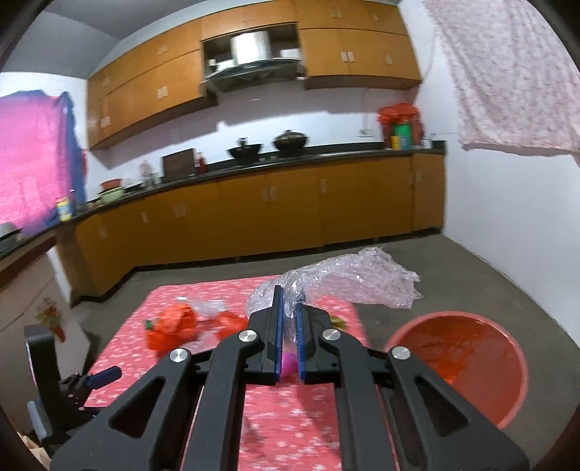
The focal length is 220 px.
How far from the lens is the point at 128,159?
6.589ft

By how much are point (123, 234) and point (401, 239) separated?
101.50 inches

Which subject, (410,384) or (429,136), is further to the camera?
(429,136)

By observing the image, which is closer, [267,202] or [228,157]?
[267,202]

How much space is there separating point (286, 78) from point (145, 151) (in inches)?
66.77

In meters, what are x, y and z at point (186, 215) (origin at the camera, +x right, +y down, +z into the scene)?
(-0.840, -0.171, 1.680)

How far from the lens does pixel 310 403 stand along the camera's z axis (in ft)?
0.762

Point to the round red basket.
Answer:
[467, 362]

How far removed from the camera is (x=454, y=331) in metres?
0.320

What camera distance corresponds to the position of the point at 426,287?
112.1cm

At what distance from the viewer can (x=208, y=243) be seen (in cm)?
176.6

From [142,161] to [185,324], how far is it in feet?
8.057

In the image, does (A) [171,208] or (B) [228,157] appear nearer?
(A) [171,208]

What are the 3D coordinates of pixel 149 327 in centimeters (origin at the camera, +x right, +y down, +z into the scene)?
(-28.2, 18.5, 35.8)

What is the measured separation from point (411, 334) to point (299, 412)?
0.779ft

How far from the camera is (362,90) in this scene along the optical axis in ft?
5.913

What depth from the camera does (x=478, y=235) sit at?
1.226m

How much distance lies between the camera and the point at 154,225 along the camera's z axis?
1.703 m
